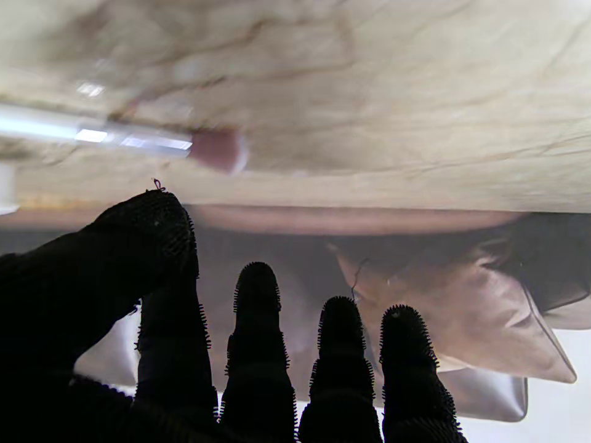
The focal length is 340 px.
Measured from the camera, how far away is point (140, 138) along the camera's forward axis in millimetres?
127

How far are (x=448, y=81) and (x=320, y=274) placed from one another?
30.6cm

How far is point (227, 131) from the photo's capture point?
0.139 meters

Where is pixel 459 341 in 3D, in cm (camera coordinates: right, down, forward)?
(17.0, 12.6, 36.3)

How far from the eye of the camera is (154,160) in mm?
198

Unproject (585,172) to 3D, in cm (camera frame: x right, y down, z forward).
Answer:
(16.2, -2.7, 20.3)

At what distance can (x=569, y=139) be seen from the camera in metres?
0.147

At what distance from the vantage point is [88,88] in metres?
0.101

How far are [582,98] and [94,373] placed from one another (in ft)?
1.546

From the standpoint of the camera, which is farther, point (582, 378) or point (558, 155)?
point (582, 378)

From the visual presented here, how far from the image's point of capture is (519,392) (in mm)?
350

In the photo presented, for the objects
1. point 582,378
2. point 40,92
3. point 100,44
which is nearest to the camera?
point 100,44

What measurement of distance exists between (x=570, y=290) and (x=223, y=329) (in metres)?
0.369

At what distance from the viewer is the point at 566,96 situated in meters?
0.107

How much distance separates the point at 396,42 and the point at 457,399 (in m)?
0.378

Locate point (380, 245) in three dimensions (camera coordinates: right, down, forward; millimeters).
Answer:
(95, 27, 391)

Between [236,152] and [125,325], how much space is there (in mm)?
336

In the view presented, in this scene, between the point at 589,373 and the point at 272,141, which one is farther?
the point at 589,373

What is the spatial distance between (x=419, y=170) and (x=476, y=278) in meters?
0.226

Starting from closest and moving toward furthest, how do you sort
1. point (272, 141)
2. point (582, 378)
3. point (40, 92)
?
point (40, 92), point (272, 141), point (582, 378)

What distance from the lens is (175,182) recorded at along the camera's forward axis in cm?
27.1

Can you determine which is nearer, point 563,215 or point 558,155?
point 558,155

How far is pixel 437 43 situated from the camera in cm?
8.0
